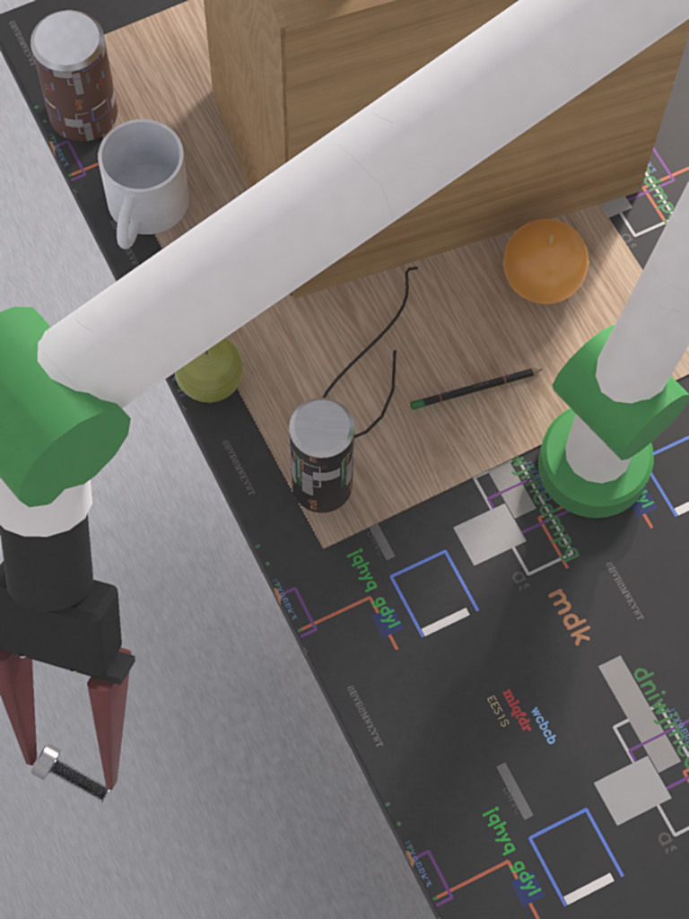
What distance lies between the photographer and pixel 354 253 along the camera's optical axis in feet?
5.225

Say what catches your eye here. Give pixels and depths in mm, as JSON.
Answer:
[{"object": "can", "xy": [321, 454], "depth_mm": 1429}, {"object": "pencil", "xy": [473, 388], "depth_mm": 1590}]

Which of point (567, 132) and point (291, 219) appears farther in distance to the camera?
point (567, 132)

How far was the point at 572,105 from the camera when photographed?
1490 mm

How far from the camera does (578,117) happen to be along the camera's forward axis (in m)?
1.511

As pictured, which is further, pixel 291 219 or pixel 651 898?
pixel 651 898

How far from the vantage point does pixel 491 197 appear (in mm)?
1587

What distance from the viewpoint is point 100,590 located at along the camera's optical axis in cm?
104.8

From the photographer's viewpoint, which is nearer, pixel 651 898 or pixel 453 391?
pixel 651 898

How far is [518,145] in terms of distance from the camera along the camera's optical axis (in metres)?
1.520

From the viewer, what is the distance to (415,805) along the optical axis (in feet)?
4.774

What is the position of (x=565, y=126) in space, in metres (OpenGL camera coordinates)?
(0.189, 0.284, -1.519)

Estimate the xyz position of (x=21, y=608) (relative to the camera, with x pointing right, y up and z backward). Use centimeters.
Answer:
(-19.1, -8.7, -104.7)

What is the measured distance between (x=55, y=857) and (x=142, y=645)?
11.54 inches

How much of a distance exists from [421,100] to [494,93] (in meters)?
0.038

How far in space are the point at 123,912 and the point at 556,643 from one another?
0.929 m

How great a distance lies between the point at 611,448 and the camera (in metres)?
1.414
